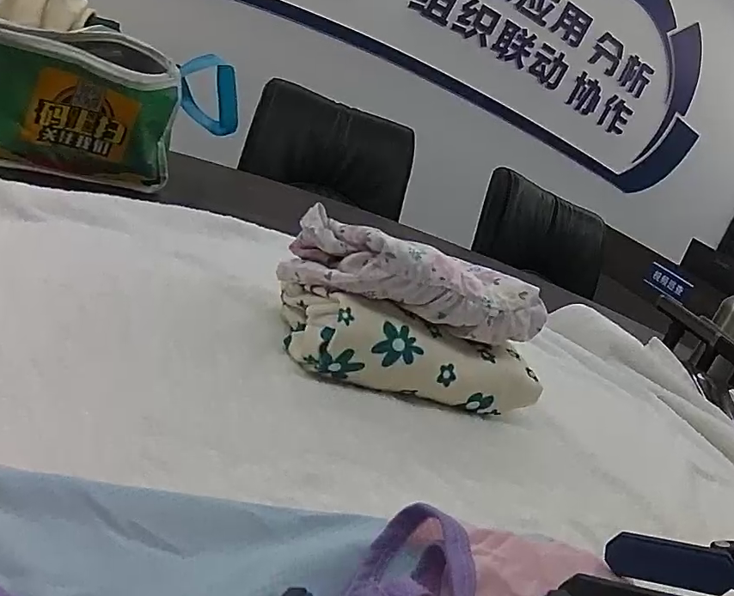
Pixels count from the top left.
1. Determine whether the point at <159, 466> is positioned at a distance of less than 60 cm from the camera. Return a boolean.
true
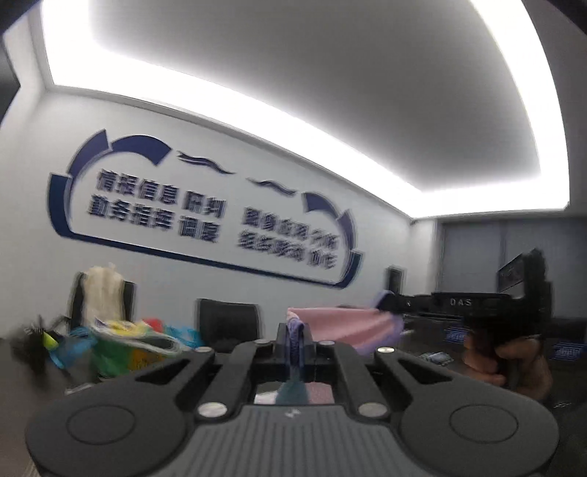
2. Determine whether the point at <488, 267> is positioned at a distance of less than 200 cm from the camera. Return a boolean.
false
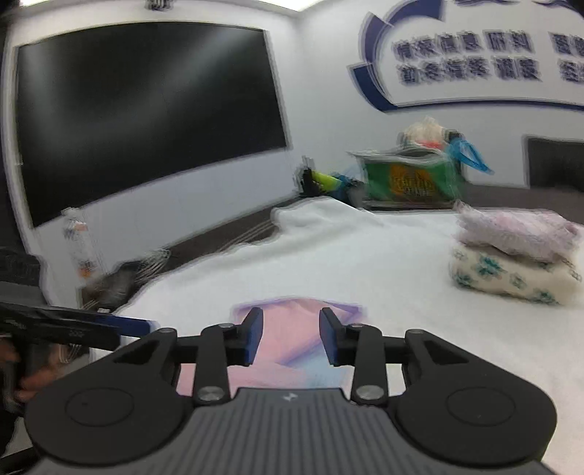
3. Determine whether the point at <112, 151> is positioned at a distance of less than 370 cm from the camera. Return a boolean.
true
